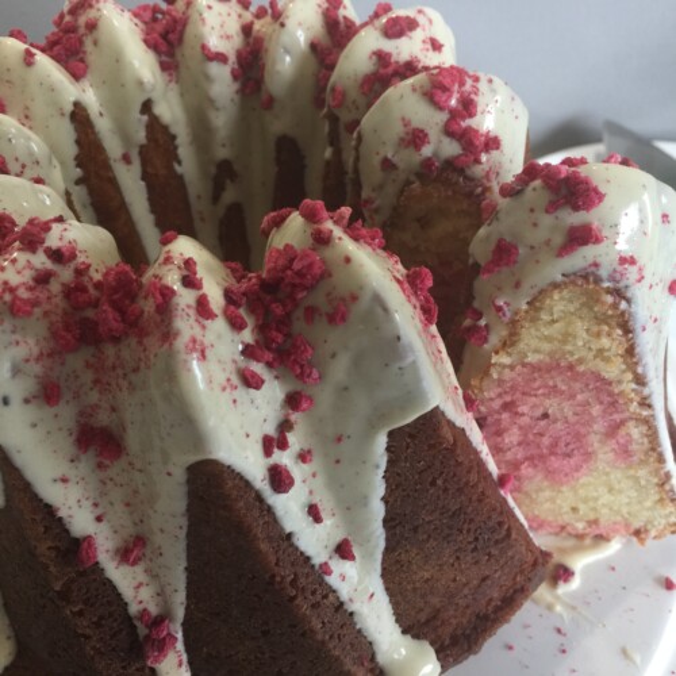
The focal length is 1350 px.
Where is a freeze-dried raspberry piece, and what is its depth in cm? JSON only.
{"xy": [157, 638], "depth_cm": 30.3}
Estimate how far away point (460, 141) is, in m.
0.340
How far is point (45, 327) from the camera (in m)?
0.287
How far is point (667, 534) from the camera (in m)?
0.366
